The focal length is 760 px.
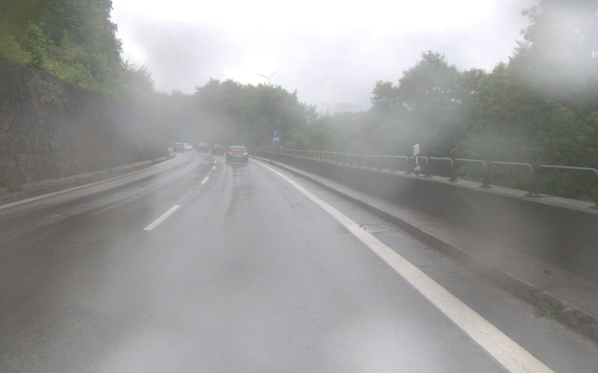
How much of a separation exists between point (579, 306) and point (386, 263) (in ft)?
12.8

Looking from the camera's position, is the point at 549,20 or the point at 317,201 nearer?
the point at 317,201

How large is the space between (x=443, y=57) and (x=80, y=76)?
3010 centimetres

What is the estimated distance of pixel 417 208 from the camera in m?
16.6

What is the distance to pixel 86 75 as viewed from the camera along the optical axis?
2186 inches

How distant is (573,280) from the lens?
7921mm

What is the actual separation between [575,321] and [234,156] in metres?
54.6

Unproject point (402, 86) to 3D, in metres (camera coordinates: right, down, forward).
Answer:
(8.75, -8.11, 64.03)

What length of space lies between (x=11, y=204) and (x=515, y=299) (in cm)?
1451

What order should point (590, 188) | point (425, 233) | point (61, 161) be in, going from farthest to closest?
point (590, 188), point (61, 161), point (425, 233)

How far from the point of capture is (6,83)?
990 inches

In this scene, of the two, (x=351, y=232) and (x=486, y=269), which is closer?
(x=486, y=269)

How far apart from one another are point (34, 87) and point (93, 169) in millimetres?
7794

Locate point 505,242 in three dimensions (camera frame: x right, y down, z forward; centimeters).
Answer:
(291, 76, 1078)

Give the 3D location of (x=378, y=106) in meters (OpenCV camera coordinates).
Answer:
(6.65, -6.46, 63.68)

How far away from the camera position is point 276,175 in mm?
73705

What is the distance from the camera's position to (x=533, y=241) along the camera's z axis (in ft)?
31.2

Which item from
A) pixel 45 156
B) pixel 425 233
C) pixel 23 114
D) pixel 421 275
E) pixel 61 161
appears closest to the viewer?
pixel 421 275

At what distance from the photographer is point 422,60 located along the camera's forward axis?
61259 mm

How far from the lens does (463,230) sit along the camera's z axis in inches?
488

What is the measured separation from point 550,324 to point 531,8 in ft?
91.9

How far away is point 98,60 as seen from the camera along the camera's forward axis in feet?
211

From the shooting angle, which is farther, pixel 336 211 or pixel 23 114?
pixel 23 114
